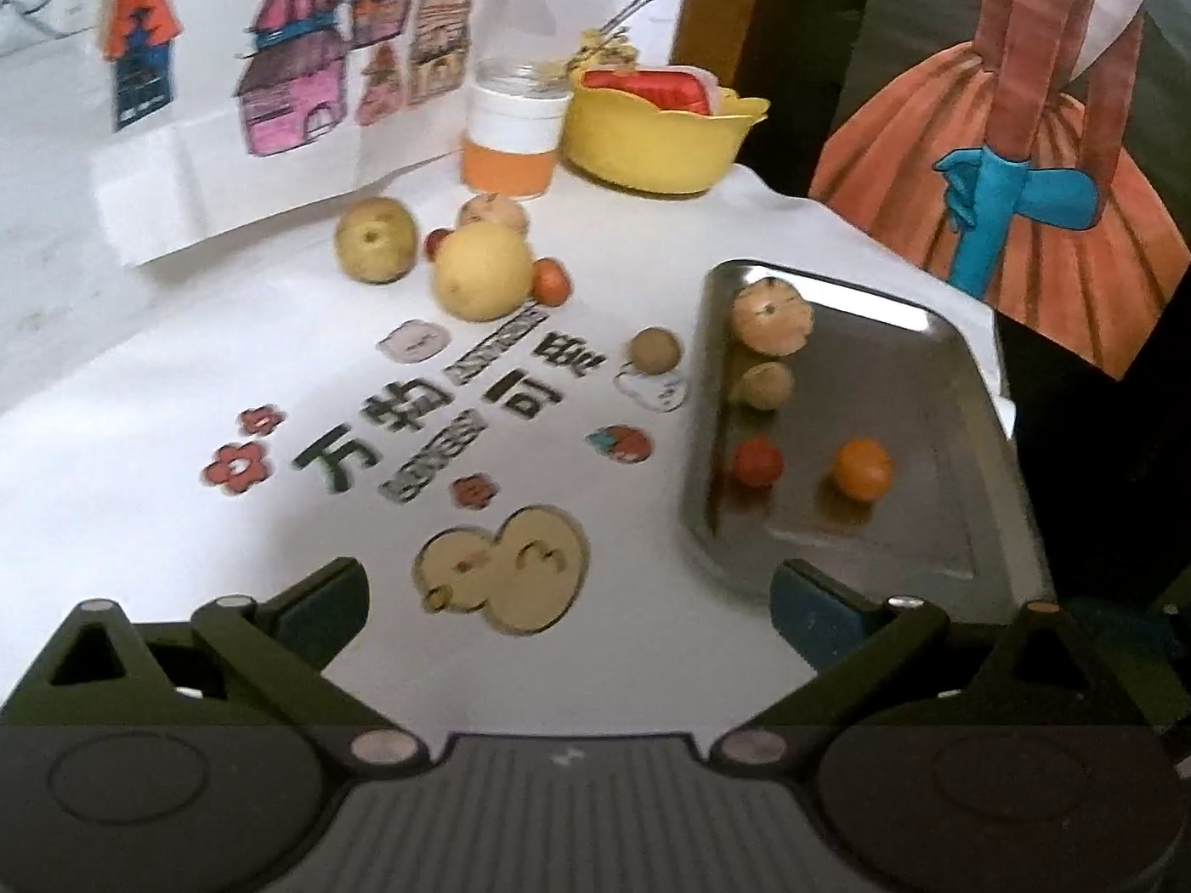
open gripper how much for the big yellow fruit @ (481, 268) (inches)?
About 2 inches.
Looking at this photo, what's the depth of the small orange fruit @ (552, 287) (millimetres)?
About 377 millimetres.
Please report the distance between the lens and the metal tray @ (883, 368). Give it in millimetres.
About 397 millimetres.
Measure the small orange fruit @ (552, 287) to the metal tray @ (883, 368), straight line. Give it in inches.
About 9 inches.
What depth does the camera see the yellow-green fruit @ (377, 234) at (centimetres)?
About 34 centimetres.
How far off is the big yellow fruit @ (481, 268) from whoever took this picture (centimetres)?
About 33 centimetres.
